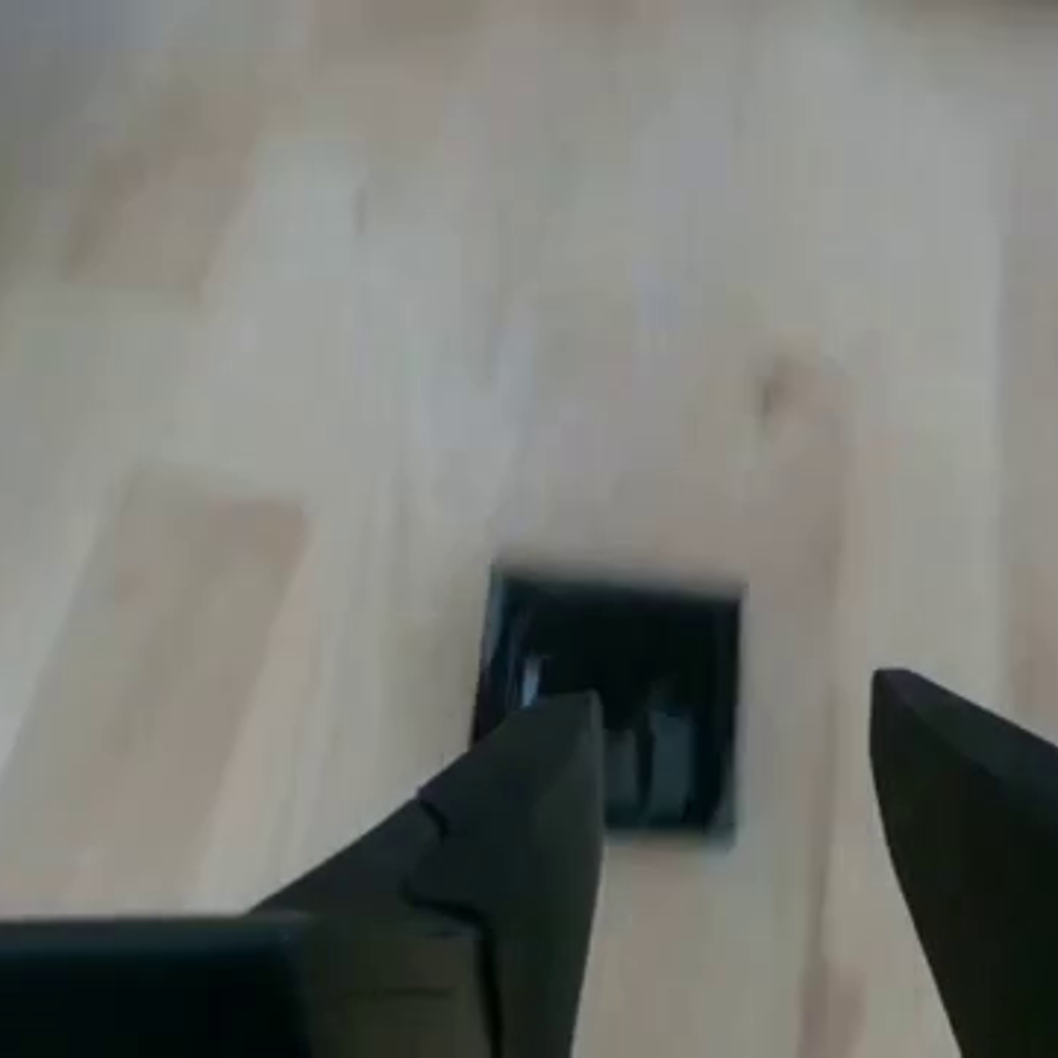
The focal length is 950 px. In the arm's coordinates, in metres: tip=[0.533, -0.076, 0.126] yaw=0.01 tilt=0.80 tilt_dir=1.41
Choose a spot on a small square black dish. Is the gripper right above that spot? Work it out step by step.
Small square black dish: at (621, 642)
Spot straight below the gripper: (594, 840)
Offset right in the image: about 0.003 m
Offset up in the image: about 0.044 m
Image right, in the arm's axes = (cos(yaw), sin(yaw)) = (cos(0.01), sin(0.01)) = (1.000, 0.010)
Image up, in the arm's axes = (-sin(yaw), cos(yaw)) = (-0.010, 1.000)
Move = offset right * image right + offset up * image up = 0.003 * (1.000, 0.010) + 0.044 * (-0.010, 1.000) = (0.003, 0.044) m
New position = tip + move = (0.533, -0.076) + (0.003, 0.044) = (0.536, -0.032) m
Distance to move = sqrt(0.003^2 + 0.044^2) = 0.044 m
Lined up (within 0.02 m)? 0.044 >= 0.02, so no
